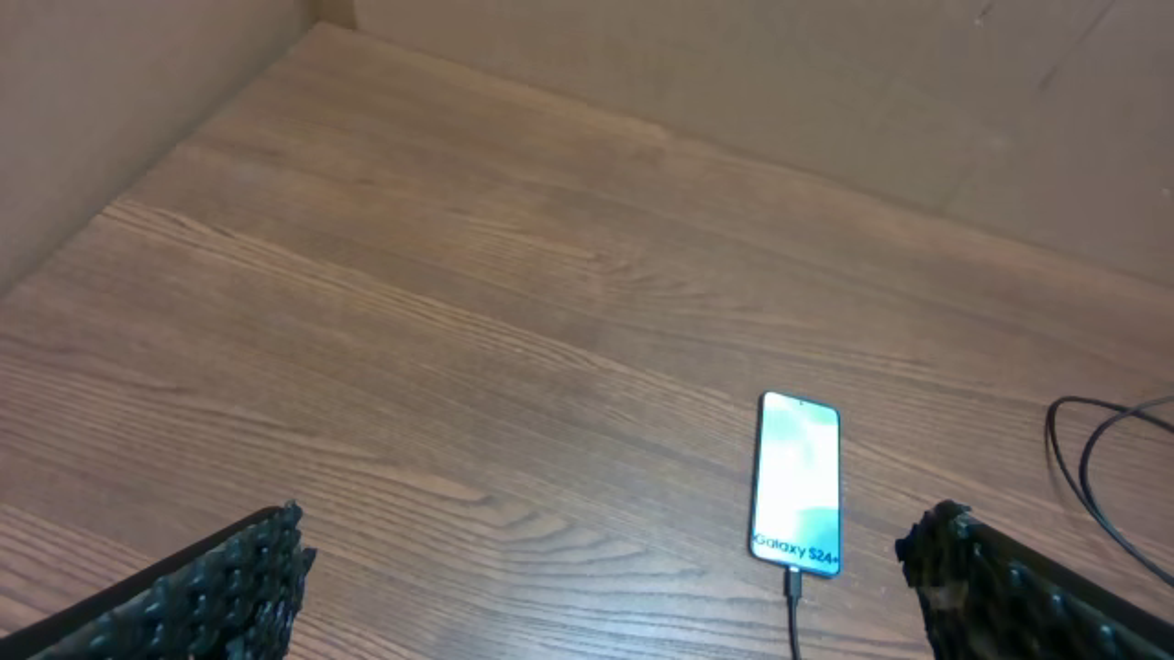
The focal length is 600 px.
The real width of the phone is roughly 7.6 cm.
